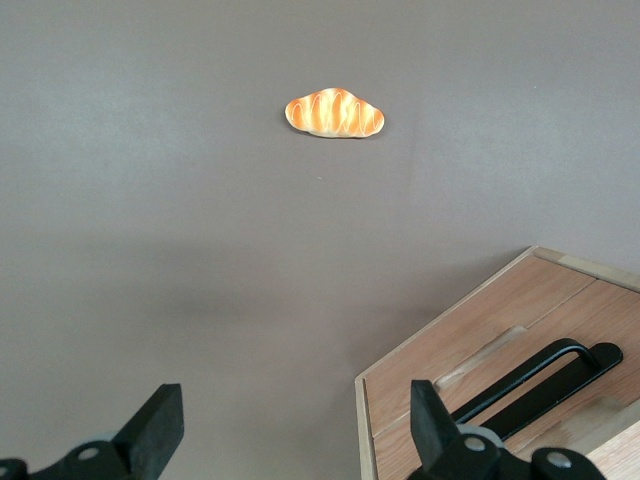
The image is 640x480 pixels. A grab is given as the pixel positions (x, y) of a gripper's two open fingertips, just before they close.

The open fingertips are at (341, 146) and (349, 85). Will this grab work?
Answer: Yes

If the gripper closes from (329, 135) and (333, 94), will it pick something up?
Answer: No

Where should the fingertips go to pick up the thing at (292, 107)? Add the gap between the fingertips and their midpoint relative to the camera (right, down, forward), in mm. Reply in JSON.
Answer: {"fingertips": [[334, 145], [335, 84]], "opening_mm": 83, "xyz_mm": [16, -181, 539]}

